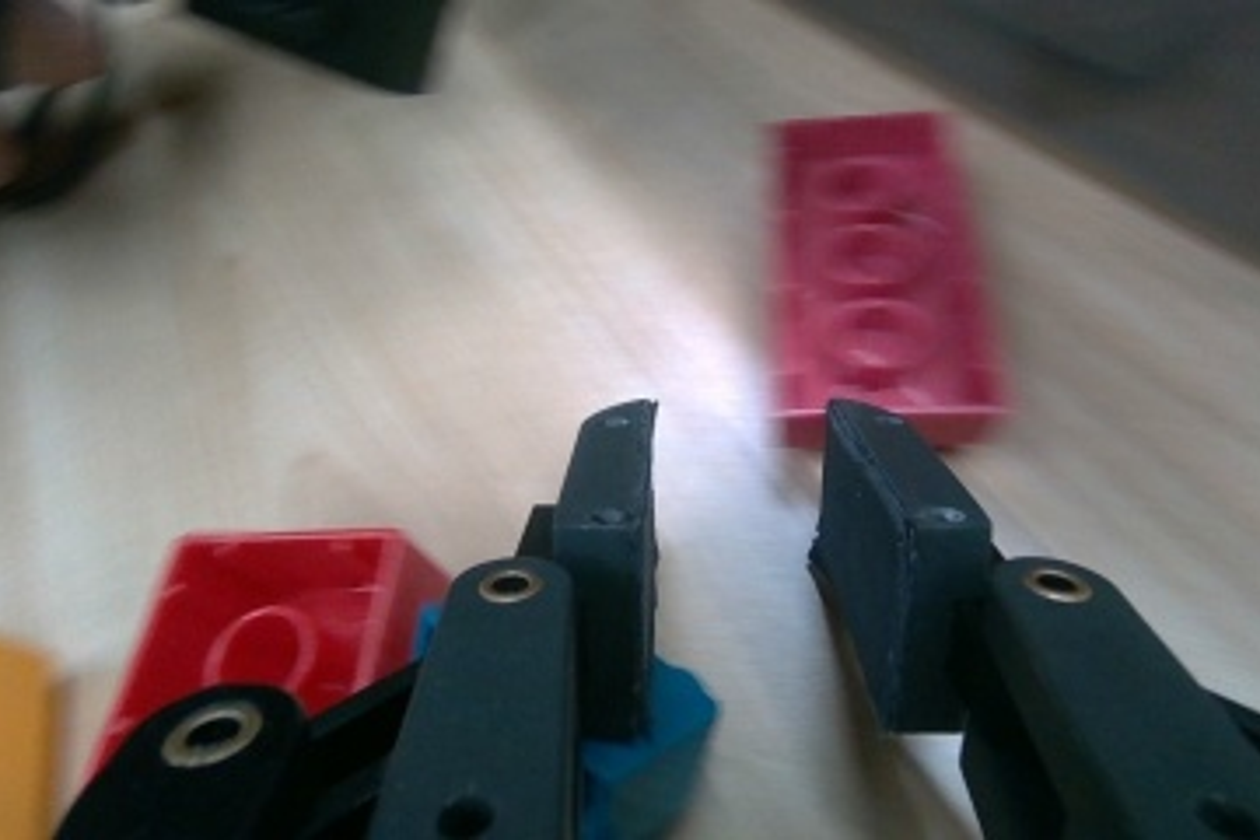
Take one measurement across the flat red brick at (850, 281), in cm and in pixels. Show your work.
Real size: about 3.4 cm
Opposite edges: (775, 281), (985, 281)
Size in the image = 985 - 775 = 210 px
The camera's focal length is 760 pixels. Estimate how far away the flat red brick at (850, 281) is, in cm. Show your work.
Depth = focal length * real size / size in the image = 760 * 3.4 / 210 = 12.3 cm
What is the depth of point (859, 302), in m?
0.123
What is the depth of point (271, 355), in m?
0.145
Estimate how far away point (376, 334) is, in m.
0.145
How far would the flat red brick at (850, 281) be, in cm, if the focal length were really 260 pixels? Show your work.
Depth = focal length * real size / size in the image = 260 * 3.4 / 210 = 4.2 cm
